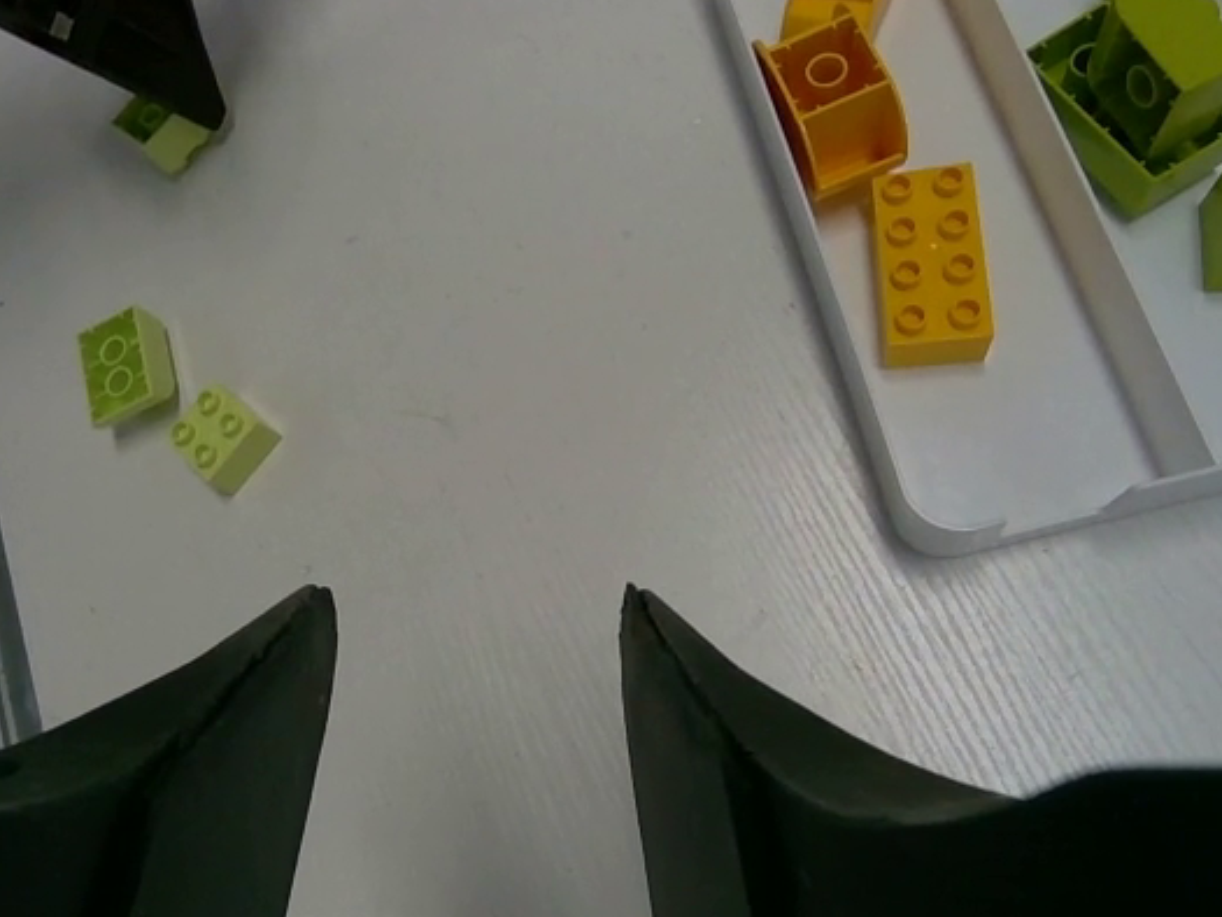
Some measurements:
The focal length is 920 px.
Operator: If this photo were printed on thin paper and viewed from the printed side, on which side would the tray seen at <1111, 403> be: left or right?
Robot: right
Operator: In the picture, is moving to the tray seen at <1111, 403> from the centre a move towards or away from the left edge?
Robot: away from
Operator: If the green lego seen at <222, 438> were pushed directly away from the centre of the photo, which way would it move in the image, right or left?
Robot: left
